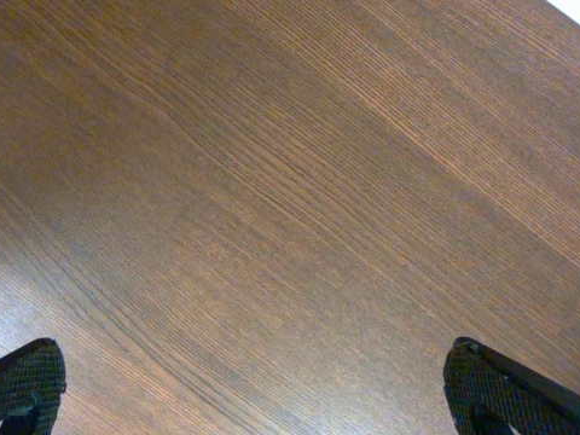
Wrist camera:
Query: Please compute the straight-line distance between the point at 172,35 and the point at 186,337. Use centimetres.
Result: 24.5 cm
Query: Estimate how far from the lens the point at 407,99 is. Use centimetres.
Result: 31.8 cm
Query: Report the depth value at the point at 172,35. Use centimetres.
Result: 30.7 cm
Query: How far does the camera sit from the point at 383,137, in centimetres?
Result: 31.8 cm
Query: What's the depth of the point at 407,377 in this frame, in centimetres?
Result: 32.6 cm
Query: How far is the point at 294,272 from the point at 407,99, in centimetres?
Result: 16.4 cm
Query: Could you estimate how far the point at 294,272 is from the camera, in centimetres?
Result: 31.8 cm
Query: Can you measure the point at 198,125 to the point at 383,137, in centimetres?
Result: 14.8 cm
